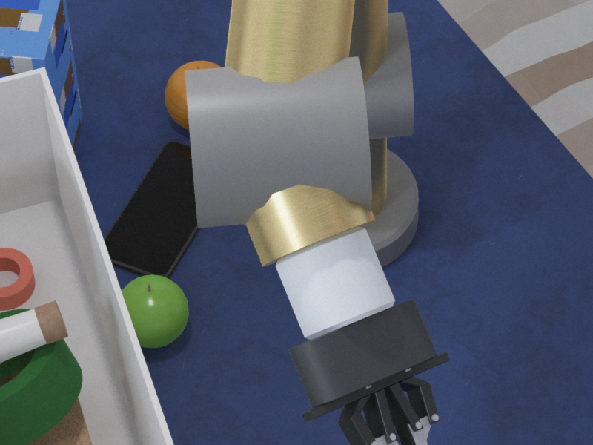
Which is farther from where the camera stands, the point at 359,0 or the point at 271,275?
the point at 271,275

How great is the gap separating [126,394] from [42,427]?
143 millimetres

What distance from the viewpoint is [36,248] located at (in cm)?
209.6

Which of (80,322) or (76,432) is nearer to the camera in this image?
(76,432)

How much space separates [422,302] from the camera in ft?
6.735

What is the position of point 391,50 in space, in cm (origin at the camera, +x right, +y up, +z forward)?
(7.6, 13.8, 192.1)

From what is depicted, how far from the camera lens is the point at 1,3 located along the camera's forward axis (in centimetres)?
204.4

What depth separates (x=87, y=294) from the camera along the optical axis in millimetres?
2063

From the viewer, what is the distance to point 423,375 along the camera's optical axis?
6.582ft

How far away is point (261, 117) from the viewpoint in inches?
58.80

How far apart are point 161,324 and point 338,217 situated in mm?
515

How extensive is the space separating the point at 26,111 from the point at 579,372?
515 mm

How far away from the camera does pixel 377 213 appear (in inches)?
81.46

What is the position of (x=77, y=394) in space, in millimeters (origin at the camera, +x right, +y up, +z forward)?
(-172, -135, 1883)

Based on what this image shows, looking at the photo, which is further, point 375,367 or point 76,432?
point 76,432

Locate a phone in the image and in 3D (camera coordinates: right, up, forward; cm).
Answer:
(157, 216), at (-12.2, 0.5, 210.8)

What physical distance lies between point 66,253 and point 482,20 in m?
1.270

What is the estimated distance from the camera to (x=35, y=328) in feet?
6.041
